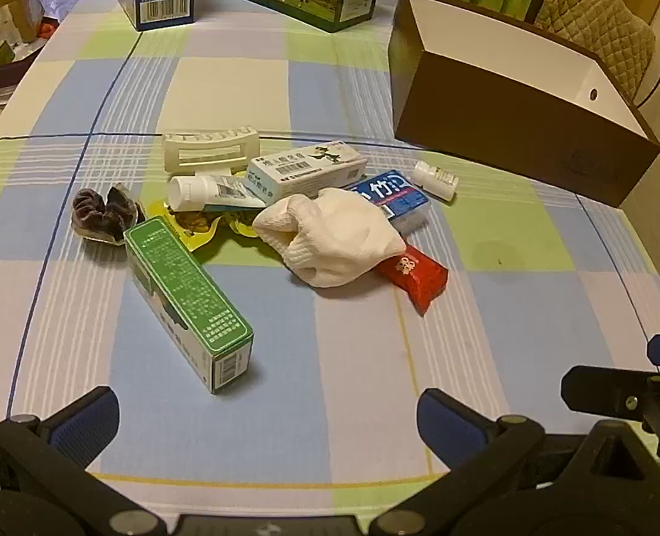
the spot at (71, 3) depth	1.285 metres
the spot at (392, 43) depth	0.617 metres
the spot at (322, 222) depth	0.335 metres
